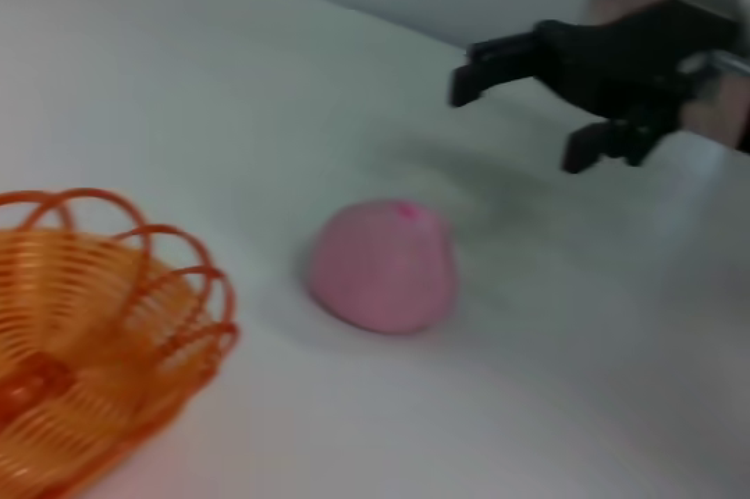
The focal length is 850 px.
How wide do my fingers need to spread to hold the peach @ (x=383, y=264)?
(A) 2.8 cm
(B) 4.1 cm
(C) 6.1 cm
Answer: (C) 6.1 cm
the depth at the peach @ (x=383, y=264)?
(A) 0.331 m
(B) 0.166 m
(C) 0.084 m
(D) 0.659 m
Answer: (A) 0.331 m
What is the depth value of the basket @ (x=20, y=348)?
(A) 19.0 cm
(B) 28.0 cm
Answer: (B) 28.0 cm
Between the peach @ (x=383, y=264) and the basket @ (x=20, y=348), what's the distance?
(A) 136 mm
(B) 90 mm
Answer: (A) 136 mm
